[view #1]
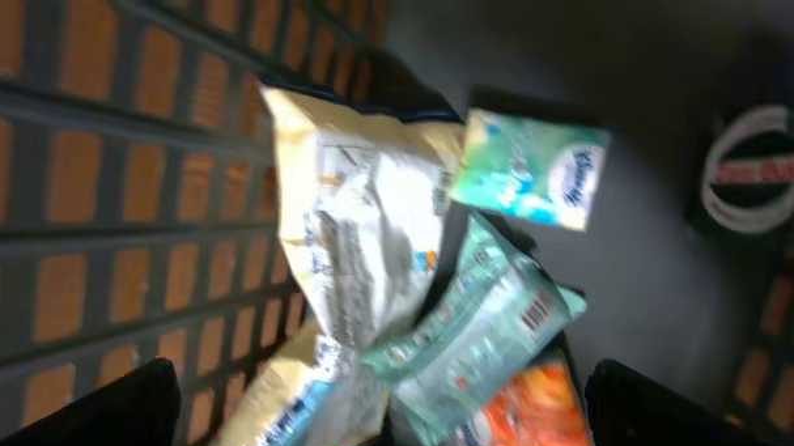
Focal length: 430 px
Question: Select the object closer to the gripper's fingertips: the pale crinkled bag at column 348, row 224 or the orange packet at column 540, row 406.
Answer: pale crinkled bag

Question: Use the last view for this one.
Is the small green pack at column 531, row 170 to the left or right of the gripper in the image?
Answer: right

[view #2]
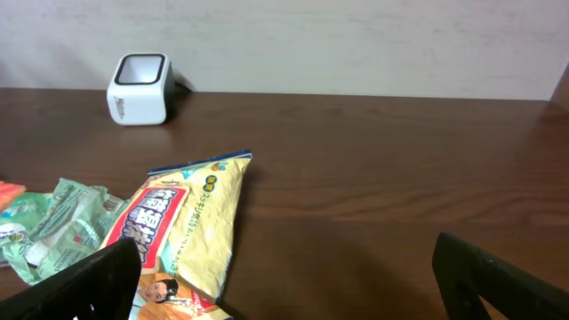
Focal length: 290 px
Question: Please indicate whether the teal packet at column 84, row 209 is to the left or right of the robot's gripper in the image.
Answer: left

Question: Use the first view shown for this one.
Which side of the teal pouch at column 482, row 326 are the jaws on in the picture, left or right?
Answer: left

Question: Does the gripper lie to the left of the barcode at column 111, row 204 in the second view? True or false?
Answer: false

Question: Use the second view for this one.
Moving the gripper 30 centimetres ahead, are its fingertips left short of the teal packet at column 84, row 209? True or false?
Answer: false

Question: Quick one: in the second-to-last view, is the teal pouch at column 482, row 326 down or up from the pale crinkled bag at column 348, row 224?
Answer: down

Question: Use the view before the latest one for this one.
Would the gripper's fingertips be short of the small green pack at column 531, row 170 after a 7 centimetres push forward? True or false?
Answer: true

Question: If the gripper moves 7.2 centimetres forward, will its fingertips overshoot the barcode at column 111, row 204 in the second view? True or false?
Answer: false

